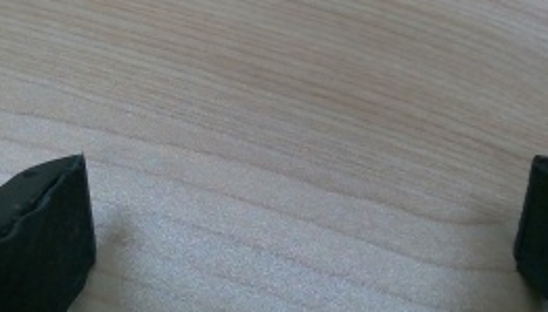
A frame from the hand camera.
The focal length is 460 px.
Prompt: Not the pixel distance, the real one: how far is the spot at [9, 34] from the spot at [415, 59]?
Response: approximately 111 mm

Prompt: Find the distance between the spot at [210, 179] and the camera.
Response: approximately 106 mm

Prompt: How far back from the lens is the spot at [496, 91]?
Response: approximately 117 mm

Prompt: Could you estimate how far the spot at [9, 34] is from the camera?
Response: approximately 123 mm

Prompt: depth of the spot at [218, 193]
Response: approximately 104 mm

Prompt: What's the additional depth of the spot at [375, 193] compared with the spot at [13, 281]?
Response: approximately 43 mm

